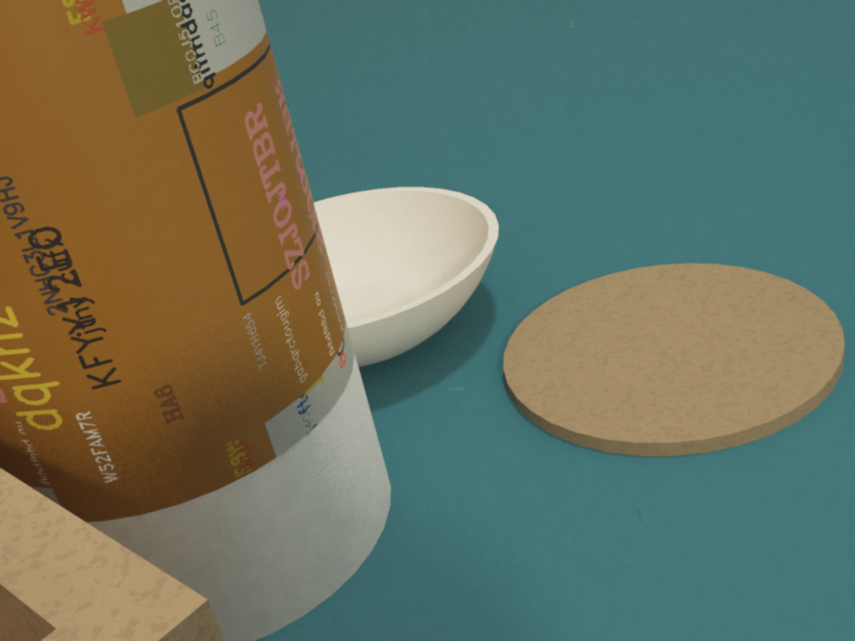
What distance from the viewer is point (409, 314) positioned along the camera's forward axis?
27.9 cm

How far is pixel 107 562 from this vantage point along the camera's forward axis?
5.21 inches

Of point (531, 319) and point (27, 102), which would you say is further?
point (531, 319)

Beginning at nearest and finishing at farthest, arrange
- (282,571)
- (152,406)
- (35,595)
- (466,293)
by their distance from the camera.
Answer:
1. (35,595)
2. (152,406)
3. (282,571)
4. (466,293)

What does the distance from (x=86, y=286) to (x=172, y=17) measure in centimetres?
4.8

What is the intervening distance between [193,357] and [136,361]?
0.01 meters

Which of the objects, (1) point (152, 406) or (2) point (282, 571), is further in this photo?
(2) point (282, 571)

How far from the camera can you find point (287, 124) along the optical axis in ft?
0.68

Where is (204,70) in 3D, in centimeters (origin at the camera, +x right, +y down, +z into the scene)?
(-3.8, -4.3, 17.7)

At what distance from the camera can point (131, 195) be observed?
173mm

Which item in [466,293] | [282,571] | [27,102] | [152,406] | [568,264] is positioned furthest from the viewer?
[568,264]

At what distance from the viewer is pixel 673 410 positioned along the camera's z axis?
254 millimetres

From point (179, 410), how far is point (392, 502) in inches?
2.98

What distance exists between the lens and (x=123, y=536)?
0.663ft

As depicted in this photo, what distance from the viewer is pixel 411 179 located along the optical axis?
0.44 m

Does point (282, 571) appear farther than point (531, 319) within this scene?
No

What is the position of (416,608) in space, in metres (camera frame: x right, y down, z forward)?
(-0.002, 0.062, 0.219)

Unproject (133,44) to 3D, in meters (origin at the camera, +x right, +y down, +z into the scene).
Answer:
(-0.048, -0.045, 0.166)

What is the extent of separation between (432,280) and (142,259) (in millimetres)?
169

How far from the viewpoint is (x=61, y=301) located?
177mm

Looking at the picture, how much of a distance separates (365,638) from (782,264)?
17.8 cm

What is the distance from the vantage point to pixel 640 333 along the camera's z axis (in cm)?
28.8

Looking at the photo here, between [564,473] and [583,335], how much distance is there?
57 mm
